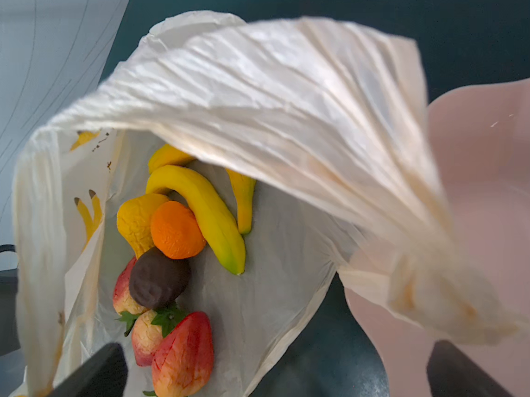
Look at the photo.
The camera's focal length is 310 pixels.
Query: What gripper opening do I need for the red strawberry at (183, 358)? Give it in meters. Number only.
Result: 0.052
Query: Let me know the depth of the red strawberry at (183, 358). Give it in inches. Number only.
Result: 10.6
